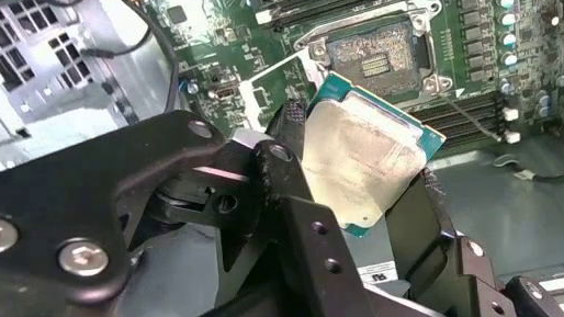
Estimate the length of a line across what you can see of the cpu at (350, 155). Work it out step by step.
True size ≈ 4.0 cm
Opposite edges: (305, 129), (405, 188)
Size in pixels = √((405 − 305)² + (188 − 129)²) = 116 px
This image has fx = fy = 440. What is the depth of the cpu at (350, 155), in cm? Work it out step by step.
Distance = focal length × true size / size in pixels = 440 × 4.0 / 116 = 15.2 cm
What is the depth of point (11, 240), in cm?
5.7
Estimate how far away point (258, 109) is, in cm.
32.9
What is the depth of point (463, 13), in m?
0.288
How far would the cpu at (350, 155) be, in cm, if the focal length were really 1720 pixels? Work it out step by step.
Distance = focal length × true size / size in pixels = 1720 × 4.0 / 116 = 59.3 cm
